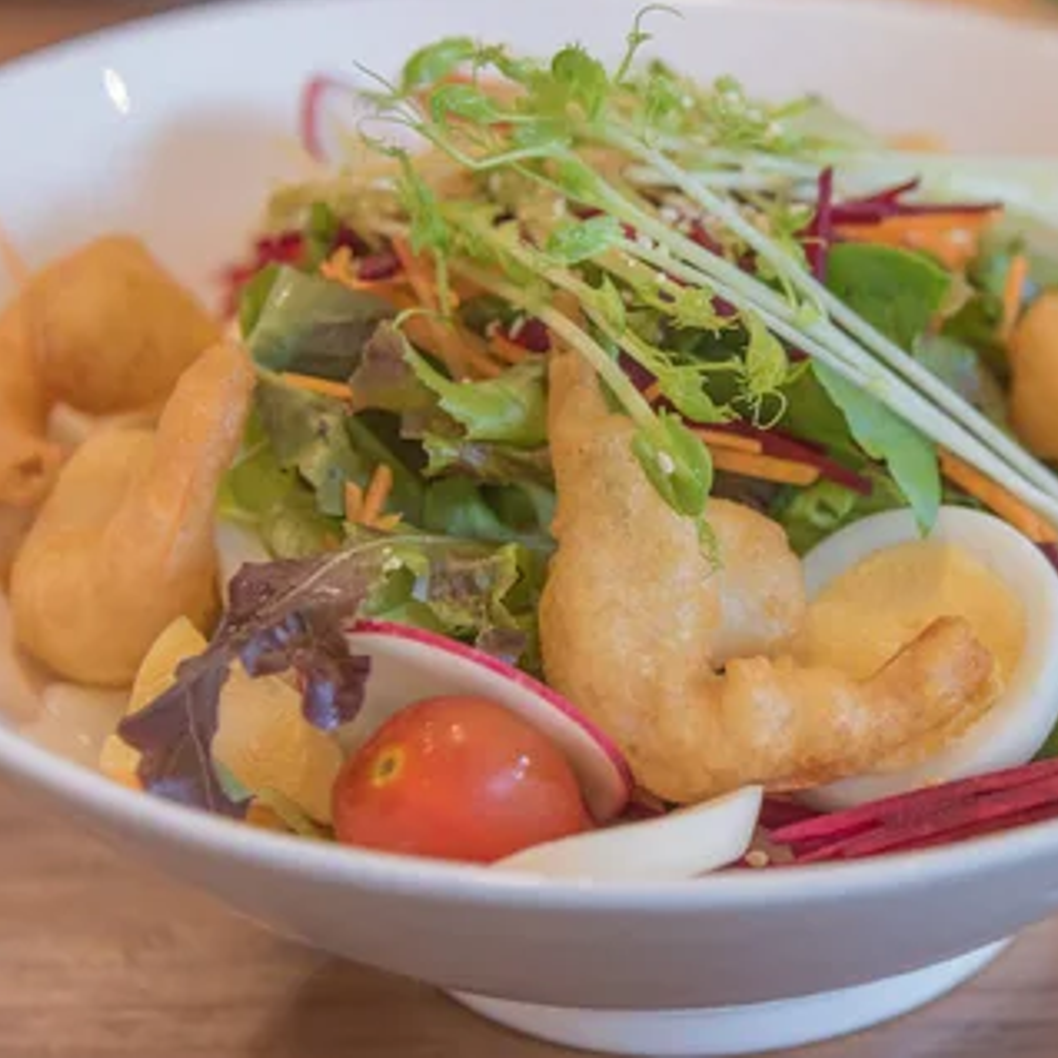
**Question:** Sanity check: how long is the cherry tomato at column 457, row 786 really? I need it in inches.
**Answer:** approx. 1.0 in

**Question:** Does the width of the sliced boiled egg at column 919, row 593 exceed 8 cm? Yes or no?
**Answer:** no

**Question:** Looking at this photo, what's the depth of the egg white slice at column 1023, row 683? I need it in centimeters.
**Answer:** approx. 35.2 cm

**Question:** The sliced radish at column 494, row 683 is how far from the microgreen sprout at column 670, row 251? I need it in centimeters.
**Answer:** approx. 5.8 cm

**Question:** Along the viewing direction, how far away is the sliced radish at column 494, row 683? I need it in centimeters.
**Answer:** approx. 33.6 cm

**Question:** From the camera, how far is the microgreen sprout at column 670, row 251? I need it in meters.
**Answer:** approx. 0.363 m

